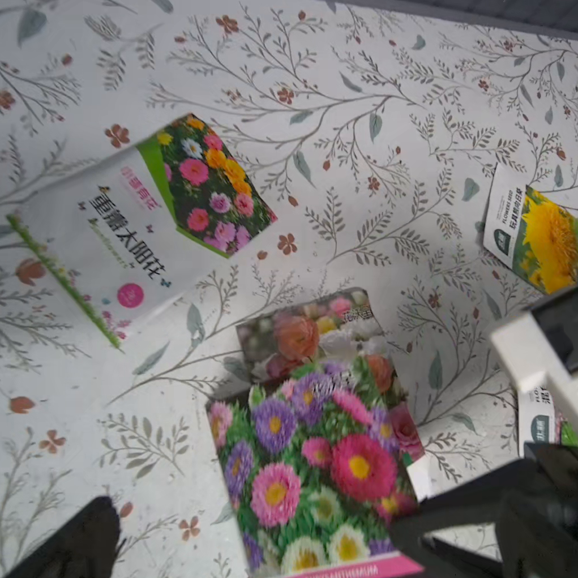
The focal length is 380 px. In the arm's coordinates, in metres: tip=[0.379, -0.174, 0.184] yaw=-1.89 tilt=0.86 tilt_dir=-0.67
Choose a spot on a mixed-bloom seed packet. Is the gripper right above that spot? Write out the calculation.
Mixed-bloom seed packet: at (136, 225)
Going straight down, the gripper lands at: (203, 468)
Offset right in the image: about -0.057 m
Offset up in the image: about 0.148 m
Image right, in the arm's axes = (cos(yaw), sin(yaw)) = (cos(-1.89), sin(-1.89)) = (-0.314, -0.949)
Image up, in the arm's axes = (-sin(yaw), cos(yaw)) = (0.949, -0.314)
Move = offset right * image right + offset up * image up = -0.057 * (-0.314, -0.949) + 0.148 * (0.949, -0.314) = (0.158, 0.008) m
Goal = tip + move = (0.379, -0.174) + (0.158, 0.008) = (0.537, -0.166) m
Distance to move = sqrt(0.158^2 + 0.008^2) = 0.158 m
Lined up (within 0.02 m)? 0.158 >= 0.02, so no
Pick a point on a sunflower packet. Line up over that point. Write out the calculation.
Sunflower packet: at (547, 247)
Going straight down, the gripper lands at: (203, 468)
Offset right in the image: about 0.350 m
Offset up in the image: about 0.200 m
Image right, in the arm's axes = (cos(yaw), sin(yaw)) = (cos(-1.89), sin(-1.89)) = (-0.314, -0.949)
Image up, in the arm's axes = (-sin(yaw), cos(yaw)) = (0.949, -0.314)
Move = offset right * image right + offset up * image up = 0.350 * (-0.314, -0.949) + 0.200 * (0.949, -0.314) = (0.080, -0.395) m
Goal = tip + move = (0.379, -0.174) + (0.080, -0.395) = (0.459, -0.569) m
Distance to move = sqrt(0.080^2 + (-0.395)^2) = 0.403 m
Lined up to begin with (within 0.02 m)? 0.403 >= 0.02, so no
